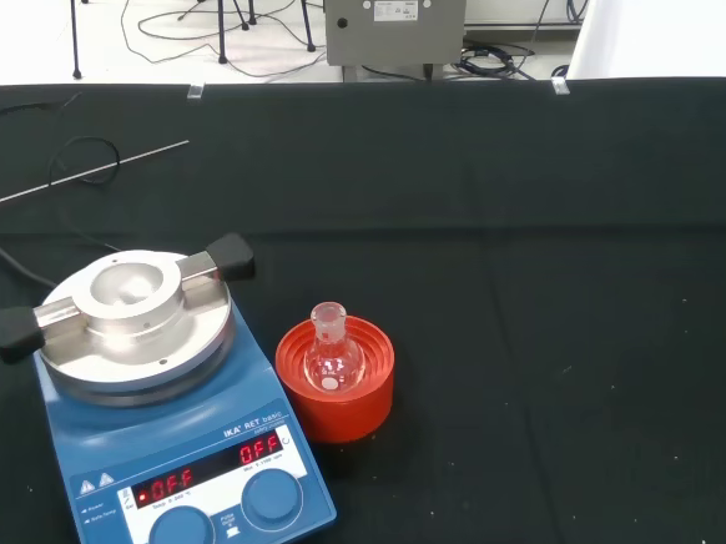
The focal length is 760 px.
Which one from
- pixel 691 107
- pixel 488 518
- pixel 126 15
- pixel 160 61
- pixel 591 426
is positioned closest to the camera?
pixel 488 518

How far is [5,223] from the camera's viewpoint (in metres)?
0.809

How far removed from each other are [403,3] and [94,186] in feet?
5.354

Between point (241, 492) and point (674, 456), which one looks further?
point (674, 456)

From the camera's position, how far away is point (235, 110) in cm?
99.3

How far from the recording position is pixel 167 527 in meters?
0.491

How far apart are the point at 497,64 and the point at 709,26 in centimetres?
113.7

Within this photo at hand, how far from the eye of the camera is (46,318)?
54.2 centimetres

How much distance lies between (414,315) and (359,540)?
23.1 centimetres

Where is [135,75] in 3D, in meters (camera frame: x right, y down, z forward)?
(-0.748, -0.648, 2.523)

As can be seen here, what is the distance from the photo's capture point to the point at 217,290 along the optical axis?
1.951ft

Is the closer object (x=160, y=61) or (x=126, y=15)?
(x=160, y=61)

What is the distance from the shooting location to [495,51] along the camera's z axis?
2.664m

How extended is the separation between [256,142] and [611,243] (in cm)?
43.3

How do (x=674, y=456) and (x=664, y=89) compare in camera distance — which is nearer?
(x=674, y=456)

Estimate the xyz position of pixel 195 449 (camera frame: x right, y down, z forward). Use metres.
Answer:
(-0.115, 0.123, 0.528)

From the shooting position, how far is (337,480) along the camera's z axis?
1.887 feet

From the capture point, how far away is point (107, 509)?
19.53 inches

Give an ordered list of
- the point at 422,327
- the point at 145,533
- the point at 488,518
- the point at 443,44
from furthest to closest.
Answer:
the point at 443,44, the point at 422,327, the point at 488,518, the point at 145,533

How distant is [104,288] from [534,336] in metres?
0.370

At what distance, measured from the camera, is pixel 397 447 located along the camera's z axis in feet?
1.963

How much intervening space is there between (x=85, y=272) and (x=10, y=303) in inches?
7.58

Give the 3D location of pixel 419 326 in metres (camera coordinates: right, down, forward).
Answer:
(0.052, 0.050, 0.698)
